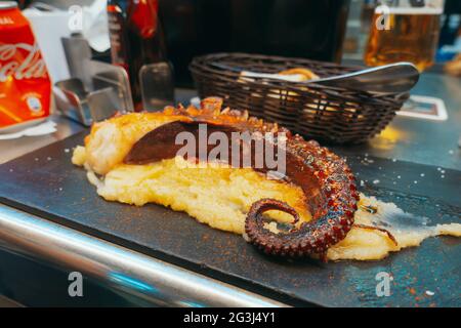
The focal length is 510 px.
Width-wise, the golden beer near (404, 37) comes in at 7.8 centimeters.
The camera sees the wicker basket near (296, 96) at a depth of 50.4 centimeters.
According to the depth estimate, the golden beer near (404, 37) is 59.7 centimeters from the camera.
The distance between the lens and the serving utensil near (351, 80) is 48.2 centimeters.
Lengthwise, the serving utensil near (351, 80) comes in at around 19.6 centimeters.
